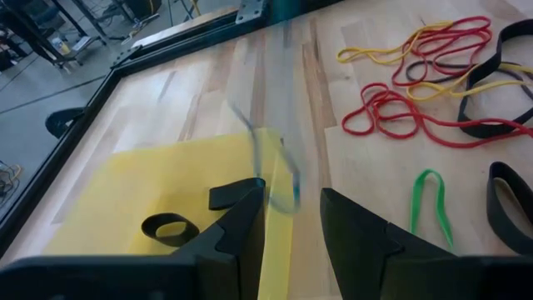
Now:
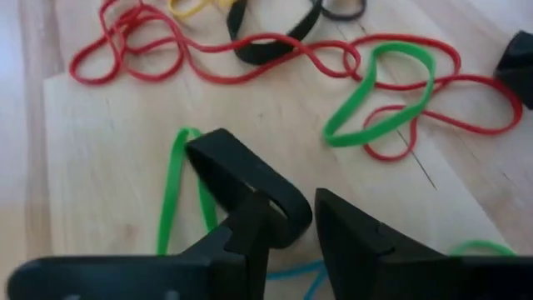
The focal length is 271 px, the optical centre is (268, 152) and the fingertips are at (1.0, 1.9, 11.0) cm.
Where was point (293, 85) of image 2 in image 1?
[511, 154]
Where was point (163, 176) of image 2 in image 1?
[408, 196]
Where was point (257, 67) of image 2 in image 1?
[480, 139]
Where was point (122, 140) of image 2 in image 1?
[378, 170]
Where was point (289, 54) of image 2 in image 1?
[510, 133]
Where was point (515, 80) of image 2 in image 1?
out of view
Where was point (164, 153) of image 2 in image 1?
[409, 183]
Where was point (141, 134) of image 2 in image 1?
[391, 169]
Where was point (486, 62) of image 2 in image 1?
out of view
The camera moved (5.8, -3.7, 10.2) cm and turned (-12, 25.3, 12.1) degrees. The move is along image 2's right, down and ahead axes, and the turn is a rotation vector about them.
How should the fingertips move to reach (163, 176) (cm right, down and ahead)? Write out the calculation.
Match in image 1: (408, 196)
Lens distortion: small
Corrected for the turn = (408, 196) rotated by (12, -25.3, -12.1) degrees = (277, 122)
Disparity in x = 277 - 163 = 114 px
Pixels from centre = 277 - 268 = 9 px
Depth = (focal length × move right - pixels from centre × move ahead) / disparity = (271 × 5.8 - 9 × 10.2) / 114 = (1571.8 - 91.8) / 114 = 1480 / 114 = 13.0 cm
Right of the camera = (x - centre x) × depth / focal length = (163 - 268) × 13.0 / 271 = -5.0 cm
Down from the camera = (y - centre y) × depth / focal length = (176 - 152) × 13.0 / 271 = 1.2 cm
Offset = (right, down, depth) - fingertips = (-5.0, 1.2, 13.0) - (1.0, 1.9, 11.0) = (-6.0, -0.7, 2.0) cm
Between the fingers? no
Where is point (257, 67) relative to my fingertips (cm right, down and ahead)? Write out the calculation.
Match in image 1: (480, 139)
Lens distortion: small
Corrected for the turn = (480, 139) rotated by (12, -25.3, -12.1) degrees = (323, 62)
Disparity in x = 323 - 257 = 66 px
Pixels from centre = 323 - 268 = 55 px
Depth = (focal length × move right - pixels from centre × move ahead) / disparity = (271 × 5.8 - 55 × 10.2) / 66 = (1571.8 - 561) / 66 = 1010.8 / 66 = 15.3 cm
Right of the camera = (x - centre x) × depth / focal length = (257 - 268) × 15.3 / 271 = -0.6 cm
Down from the camera = (y - centre y) × depth / focal length = (67 - 152) × 15.3 / 271 = -4.8 cm
Offset = (right, down, depth) - fingertips = (-0.6, -4.8, 15.3) - (1.0, 1.9, 11.0) = (-1.6, -6.7, 4.3) cm
Between the fingers? no
